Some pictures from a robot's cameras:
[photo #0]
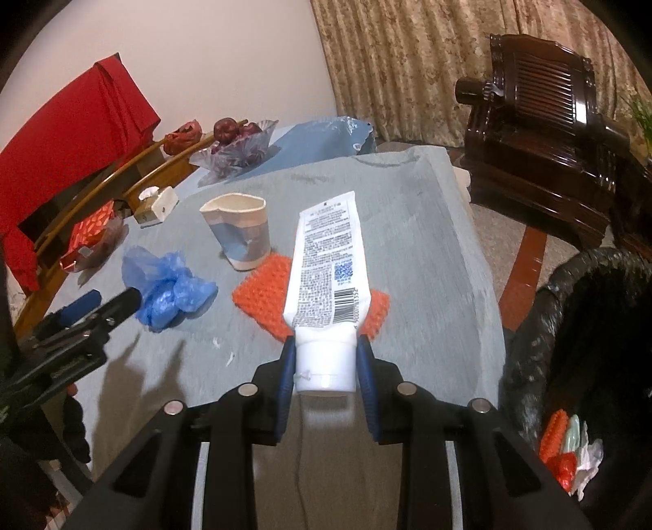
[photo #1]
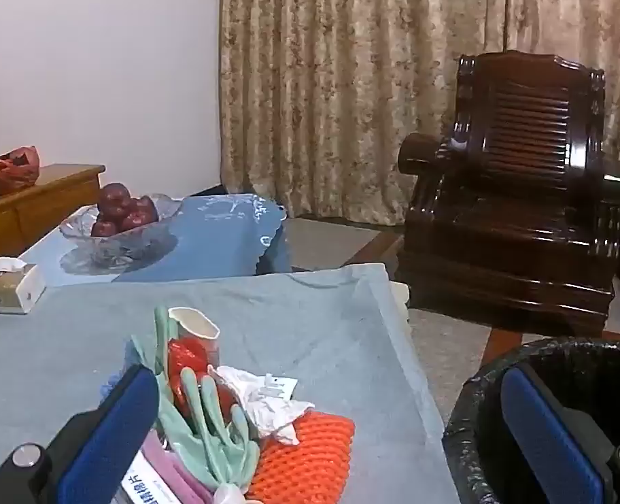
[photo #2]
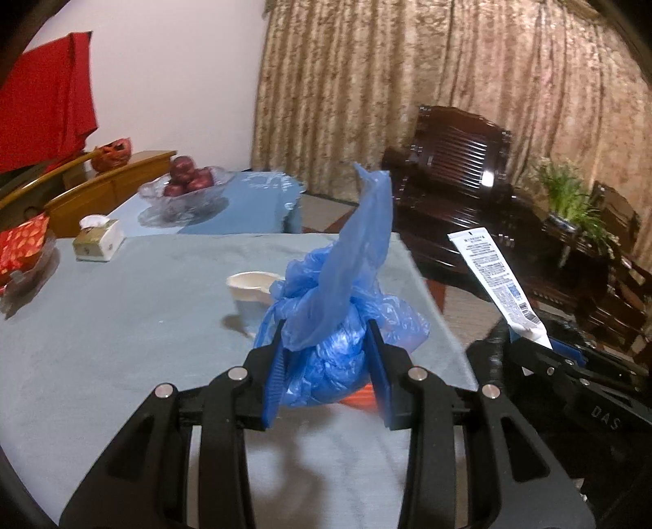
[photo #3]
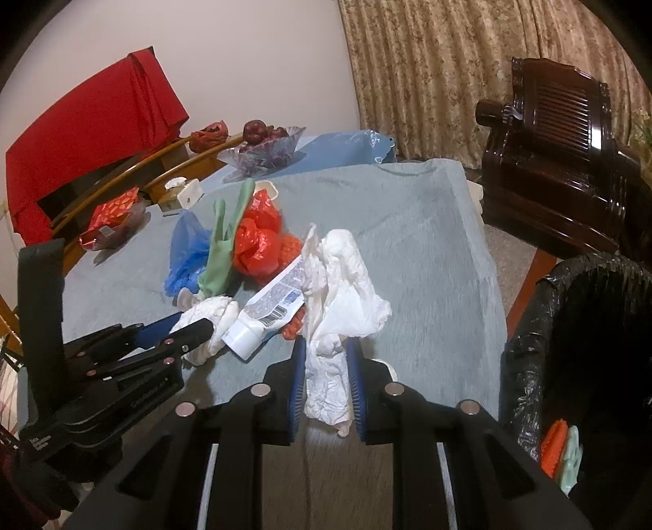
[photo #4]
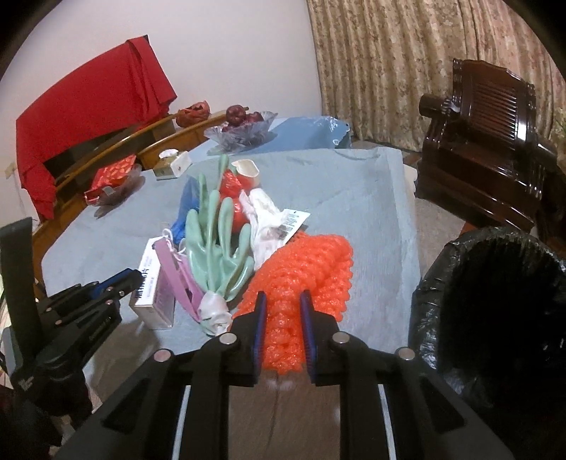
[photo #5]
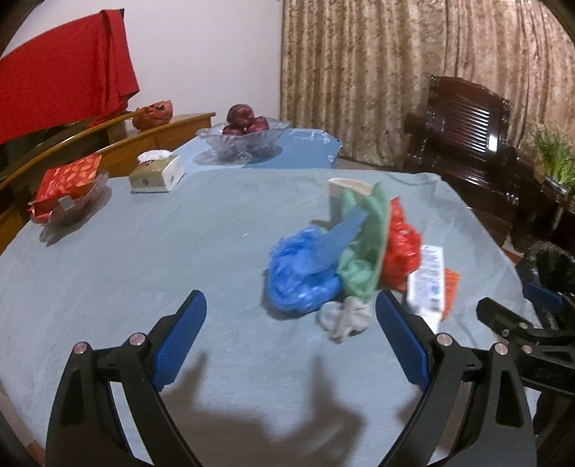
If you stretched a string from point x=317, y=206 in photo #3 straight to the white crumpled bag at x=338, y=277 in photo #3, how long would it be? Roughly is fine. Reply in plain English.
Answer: About 0.24 m.
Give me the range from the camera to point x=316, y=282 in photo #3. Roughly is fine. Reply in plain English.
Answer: It's 0.13 m away.
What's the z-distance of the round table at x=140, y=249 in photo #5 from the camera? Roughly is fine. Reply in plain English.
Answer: Close to 0.29 m.
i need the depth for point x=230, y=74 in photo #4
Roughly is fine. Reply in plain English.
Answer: I'd say 1.45 m.
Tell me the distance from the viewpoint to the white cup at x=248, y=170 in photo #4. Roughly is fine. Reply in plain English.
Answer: Roughly 0.31 m from the viewpoint.
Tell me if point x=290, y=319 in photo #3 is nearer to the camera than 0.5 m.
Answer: yes
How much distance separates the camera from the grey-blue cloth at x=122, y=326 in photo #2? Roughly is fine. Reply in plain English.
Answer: Around 0.26 m.
